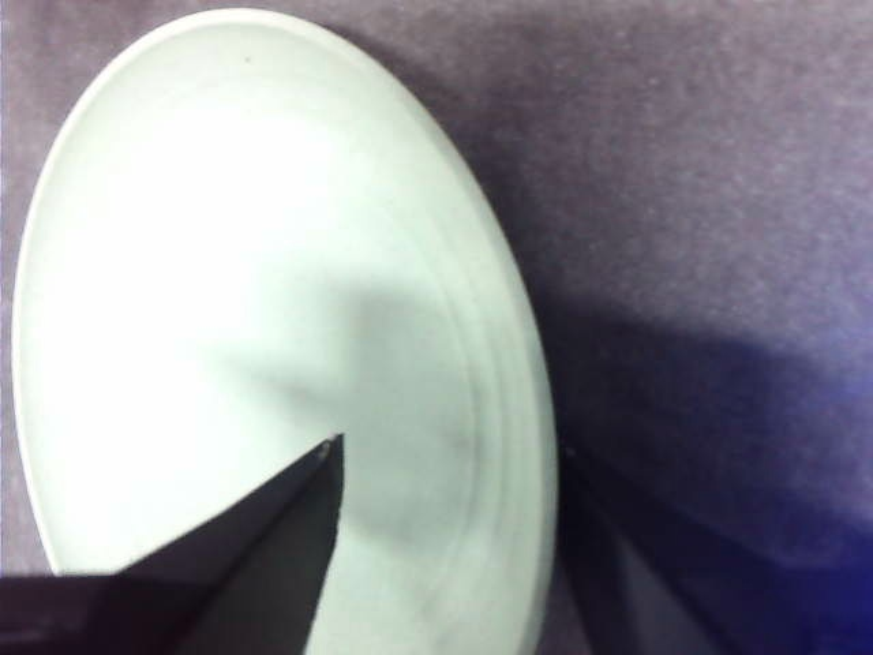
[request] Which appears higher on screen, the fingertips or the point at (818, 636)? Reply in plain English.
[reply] In the image, the fingertips appear higher than the point at (818, 636).
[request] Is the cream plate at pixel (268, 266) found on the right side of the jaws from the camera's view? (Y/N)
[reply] N.
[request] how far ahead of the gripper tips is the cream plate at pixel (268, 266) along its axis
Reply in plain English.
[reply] Projected onto the approach axis, the distance from the fingertips to the cream plate at pixel (268, 266) comes to 55 millimeters.
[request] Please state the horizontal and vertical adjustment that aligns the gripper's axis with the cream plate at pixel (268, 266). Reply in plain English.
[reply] To center the cream plate at pixel (268, 266) on the tool axis, the gripper moves 50 millimeters to the left and 27 millimeters up.
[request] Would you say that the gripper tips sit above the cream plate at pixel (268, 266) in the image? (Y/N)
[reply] N.
